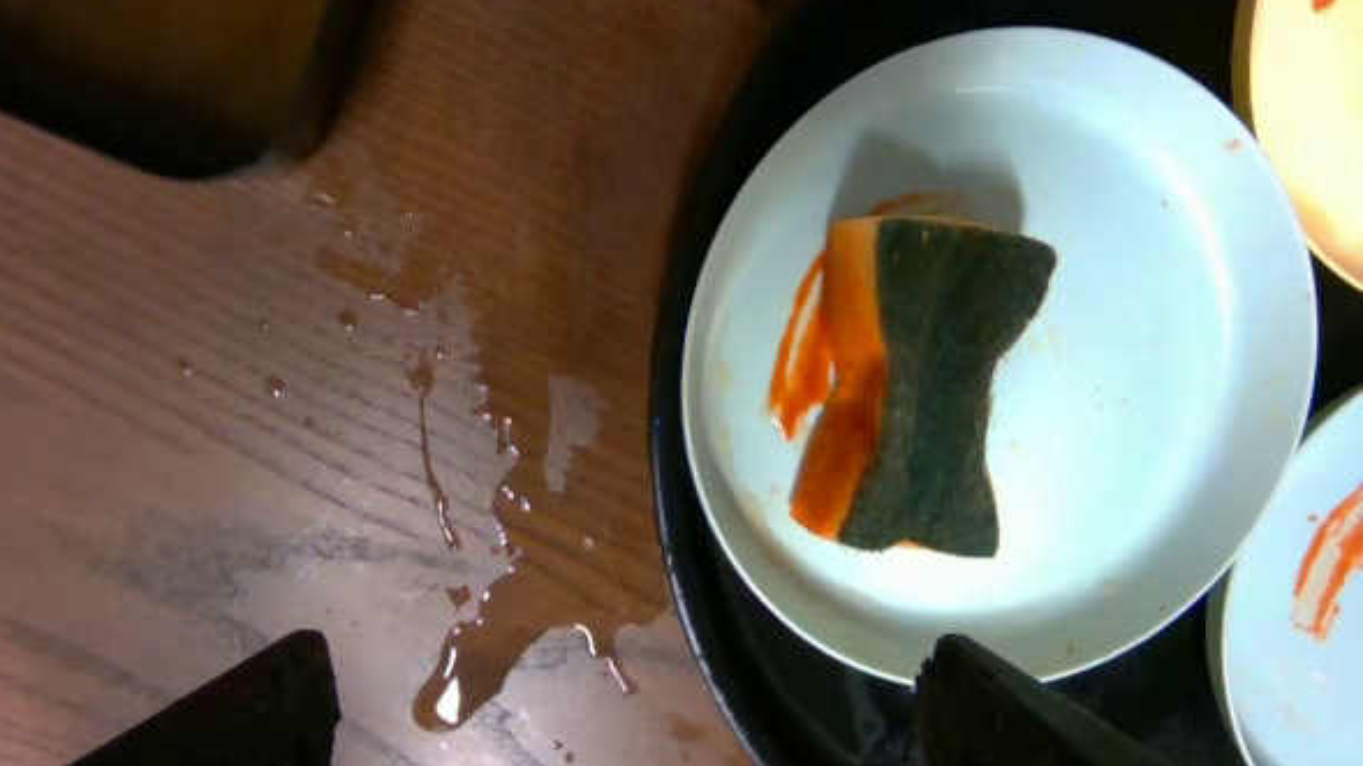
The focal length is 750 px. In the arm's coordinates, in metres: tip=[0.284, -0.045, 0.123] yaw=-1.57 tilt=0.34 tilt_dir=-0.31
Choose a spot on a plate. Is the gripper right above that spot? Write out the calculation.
Plate: at (1035, 121)
Going straight down, the gripper lands at: (578, 465)
Offset right in the picture ≈ 0.130 m
Offset up in the picture ≈ 0.101 m
Picture right, in the arm's axes = (cos(yaw), sin(yaw)) = (cos(-1.57), sin(-1.57)) = (0.001, -1.000)
Picture up, in the arm's axes = (-sin(yaw), cos(yaw)) = (1.000, 0.001)
Move = offset right * picture right + offset up * picture up = 0.130 * (0.001, -1.000) + 0.101 * (1.000, 0.001) = (0.101, -0.130) m
New position = tip + move = (0.284, -0.045) + (0.101, -0.130) = (0.385, -0.175) m
Length of the move = sqrt(0.101^2 + (-0.130)^2) = 0.165 m
Lined up (within 0.02 m)? 0.165 >= 0.02, so no
